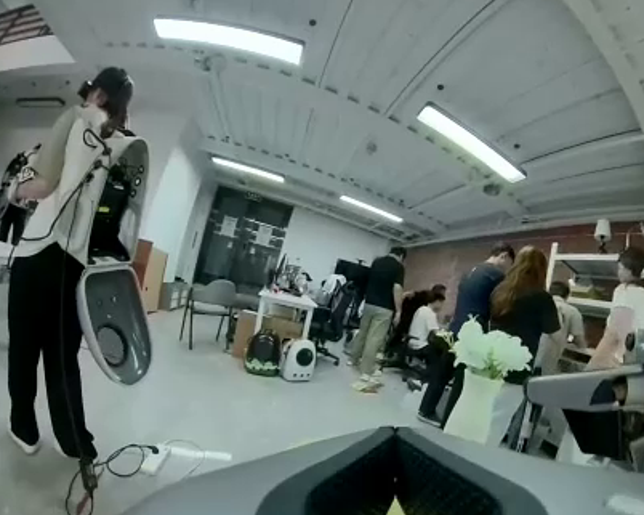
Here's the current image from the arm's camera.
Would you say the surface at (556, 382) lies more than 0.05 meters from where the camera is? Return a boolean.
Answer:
True
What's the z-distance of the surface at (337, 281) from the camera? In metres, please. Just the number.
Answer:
3.98
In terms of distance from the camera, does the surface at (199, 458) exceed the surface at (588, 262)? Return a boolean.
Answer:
False
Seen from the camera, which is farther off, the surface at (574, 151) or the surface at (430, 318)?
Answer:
surface at (430, 318)
